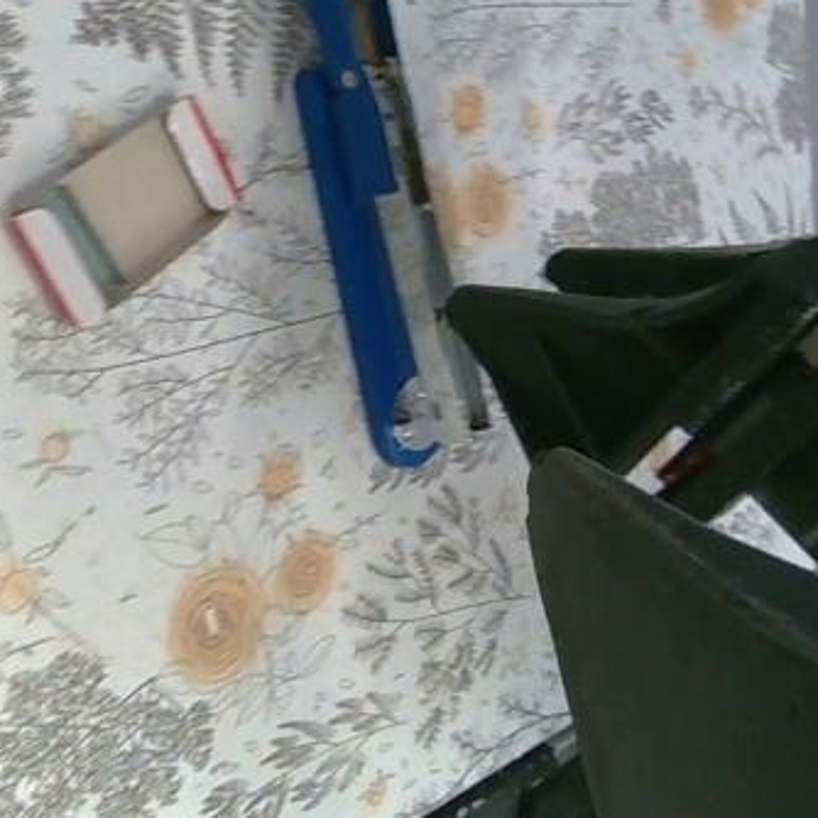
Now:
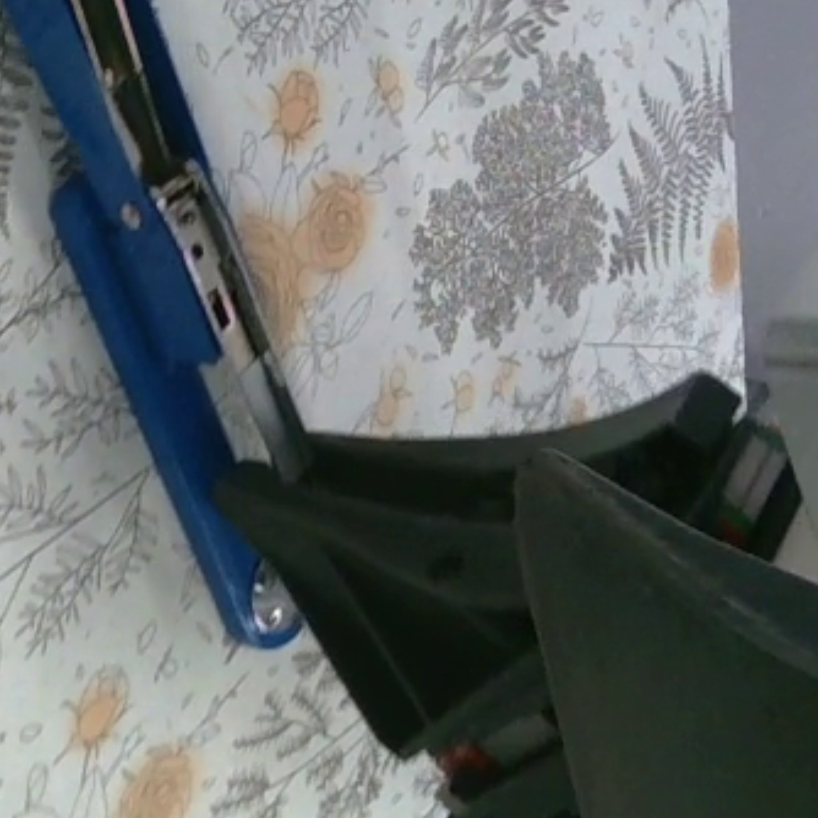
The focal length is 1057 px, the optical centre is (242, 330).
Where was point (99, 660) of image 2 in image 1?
[286, 435]
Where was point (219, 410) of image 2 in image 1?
[397, 268]
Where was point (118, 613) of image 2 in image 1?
[305, 408]
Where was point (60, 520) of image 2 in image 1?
[279, 318]
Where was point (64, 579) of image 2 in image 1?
[274, 362]
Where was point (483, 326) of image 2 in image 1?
hidden
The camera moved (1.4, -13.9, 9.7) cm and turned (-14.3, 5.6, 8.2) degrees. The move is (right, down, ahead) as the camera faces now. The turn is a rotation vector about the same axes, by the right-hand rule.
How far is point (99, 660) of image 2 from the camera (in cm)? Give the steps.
Match in image 1: (286, 435)
Lens distortion: small
Corrected for the turn = (286, 435) rotated by (14.3, -5.6, -8.2) degrees = (178, 170)
Parallax in y = 170 − 660 = -490 px
Pixels from centre = 170 − 330 = -160 px
Depth = (focal length × move down − pixels from centre × move ahead) ÷ parallax = (1057 × (-13.9) − (-160) × 9.7) ÷ (-490) = (-14692.3 − (-1552)) ÷ (-490) = -13140.3 ÷ (-490) = 26.8 cm
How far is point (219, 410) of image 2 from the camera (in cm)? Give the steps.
Match in image 1: (397, 268)
Lens distortion: small
Corrected for the turn = (397, 268) rotated by (14.3, -5.6, -8.2) degrees = (267, -19)
Parallax in y = -19 − 410 = -429 px
Pixels from centre = -19 − 330 = -349 px
Depth = (focal length × move down − pixels from centre × move ahead) ÷ parallax = (1057 × (-13.9) − (-349) × 9.7) ÷ (-429) = (-14692.3 − (-3385.3)) ÷ (-429) = -11307 ÷ (-429) = 26.4 cm
